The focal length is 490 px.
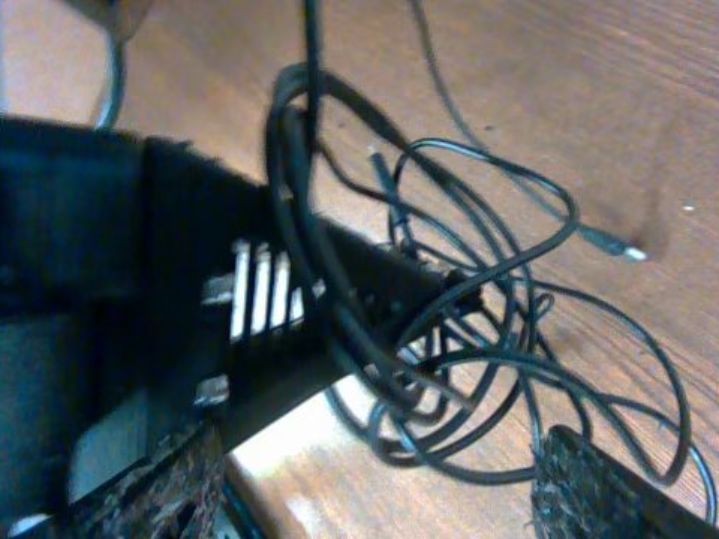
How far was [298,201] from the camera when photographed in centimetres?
10.5

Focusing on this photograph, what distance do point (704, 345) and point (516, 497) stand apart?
0.521 ft

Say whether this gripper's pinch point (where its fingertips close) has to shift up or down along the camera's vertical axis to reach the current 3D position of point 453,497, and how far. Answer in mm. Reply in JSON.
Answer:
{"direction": "down", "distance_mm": 135}

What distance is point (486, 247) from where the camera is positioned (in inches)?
14.19

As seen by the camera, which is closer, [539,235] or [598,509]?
[598,509]

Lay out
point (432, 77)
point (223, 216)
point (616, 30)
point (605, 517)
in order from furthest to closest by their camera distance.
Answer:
point (432, 77) → point (616, 30) → point (223, 216) → point (605, 517)

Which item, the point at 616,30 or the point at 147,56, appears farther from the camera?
the point at 147,56

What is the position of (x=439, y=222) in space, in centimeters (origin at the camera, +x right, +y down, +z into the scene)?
(6.4, -3.8, 38.5)

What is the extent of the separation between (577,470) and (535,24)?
0.36m

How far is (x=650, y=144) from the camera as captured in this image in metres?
0.30

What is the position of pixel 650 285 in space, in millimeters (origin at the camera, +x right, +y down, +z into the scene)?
(183, 10, 293)

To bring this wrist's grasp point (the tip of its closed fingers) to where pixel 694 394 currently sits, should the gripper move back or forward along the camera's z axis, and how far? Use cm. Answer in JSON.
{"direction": "forward", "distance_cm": 17.9}

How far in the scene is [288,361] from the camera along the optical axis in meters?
0.11

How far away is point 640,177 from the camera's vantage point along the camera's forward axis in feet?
0.99

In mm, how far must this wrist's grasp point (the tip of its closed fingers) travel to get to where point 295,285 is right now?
38

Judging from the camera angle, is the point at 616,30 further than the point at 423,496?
No

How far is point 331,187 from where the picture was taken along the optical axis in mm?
456

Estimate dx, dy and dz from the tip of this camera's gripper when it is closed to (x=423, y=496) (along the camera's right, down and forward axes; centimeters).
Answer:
(4.4, 14.0, 27.7)

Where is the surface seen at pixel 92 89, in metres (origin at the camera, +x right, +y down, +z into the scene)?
(-0.391, -0.265, 0.731)

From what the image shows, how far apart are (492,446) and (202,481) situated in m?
0.30

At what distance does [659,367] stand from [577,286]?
69mm

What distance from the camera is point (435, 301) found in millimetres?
128

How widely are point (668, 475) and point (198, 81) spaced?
608 millimetres

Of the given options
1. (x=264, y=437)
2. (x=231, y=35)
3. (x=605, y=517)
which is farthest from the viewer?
(x=231, y=35)

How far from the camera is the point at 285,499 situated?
455 mm

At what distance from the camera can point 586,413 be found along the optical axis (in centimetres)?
30.6

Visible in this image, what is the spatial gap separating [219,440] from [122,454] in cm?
1.7
